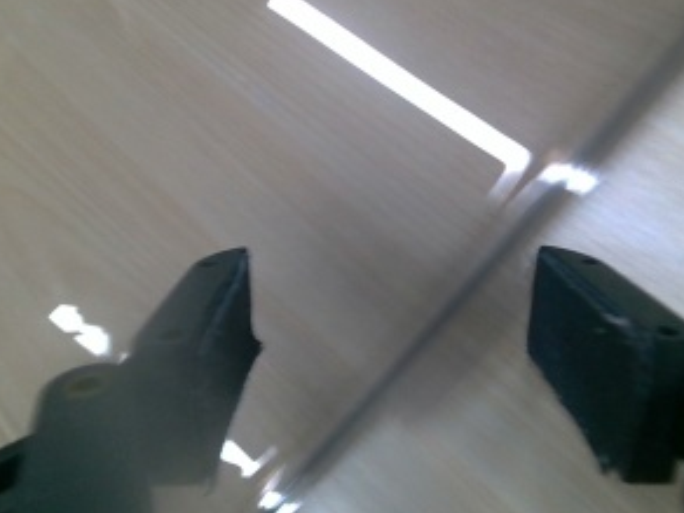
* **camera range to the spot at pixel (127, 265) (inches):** 5.6
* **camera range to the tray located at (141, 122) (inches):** 5.7
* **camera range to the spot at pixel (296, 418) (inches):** 4.9
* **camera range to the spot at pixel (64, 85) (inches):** 6.1
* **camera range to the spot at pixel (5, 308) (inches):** 6.1
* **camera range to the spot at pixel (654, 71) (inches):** 4.1
